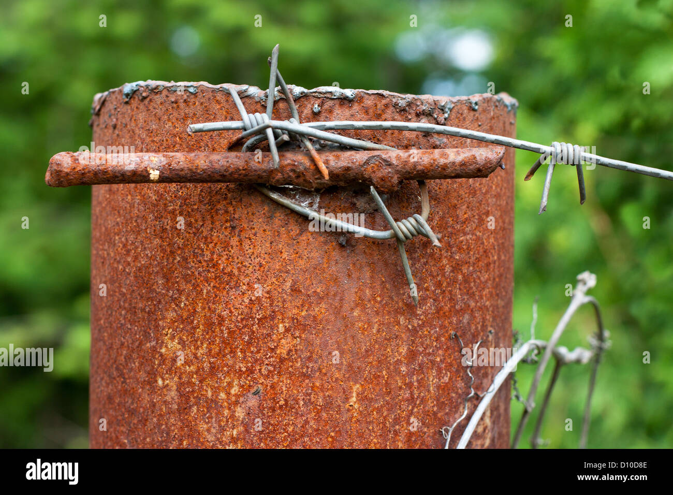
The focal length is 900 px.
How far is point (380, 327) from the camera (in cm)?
23.2
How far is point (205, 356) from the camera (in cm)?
23.0
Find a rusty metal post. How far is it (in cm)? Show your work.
Pixel: (291, 287)
Opposite edges: (93, 290), (510, 287)
Apparent size = sqrt((510 - 93)**2 + (290 - 287)**2) = 417 px
Actual size ~ 10.8 cm
Depth = focal length * actual size / apparent size = 900 * 10.8 / 417 = 23.3 cm
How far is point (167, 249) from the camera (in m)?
0.233
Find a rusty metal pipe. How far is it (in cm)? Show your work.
Pixel: (266, 173)
Opposite edges: (47, 170), (498, 163)
Apparent size = sqrt((498 - 47)**2 + (170 - 163)**2) = 451 px
Actual size ~ 11.0 cm
Depth = focal length * actual size / apparent size = 900 * 11.0 / 451 = 22.0 cm
